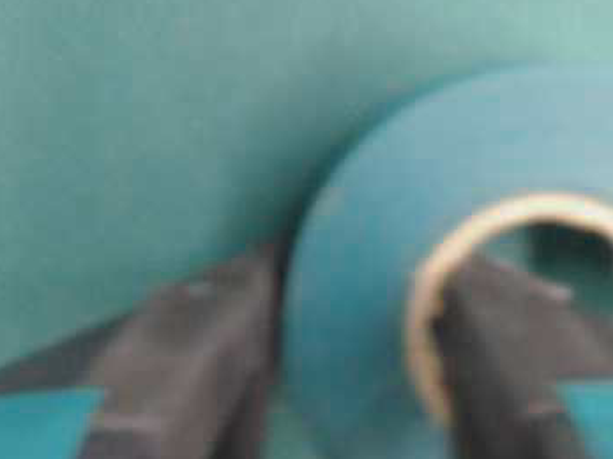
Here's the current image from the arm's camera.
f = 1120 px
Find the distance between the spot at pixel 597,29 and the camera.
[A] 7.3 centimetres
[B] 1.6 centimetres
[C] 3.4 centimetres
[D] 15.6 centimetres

D

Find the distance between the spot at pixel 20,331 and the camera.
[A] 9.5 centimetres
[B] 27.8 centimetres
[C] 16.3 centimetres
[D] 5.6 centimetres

C

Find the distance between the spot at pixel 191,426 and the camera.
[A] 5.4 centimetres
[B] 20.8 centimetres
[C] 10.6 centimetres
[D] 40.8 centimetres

C

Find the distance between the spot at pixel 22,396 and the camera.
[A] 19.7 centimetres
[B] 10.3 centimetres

B

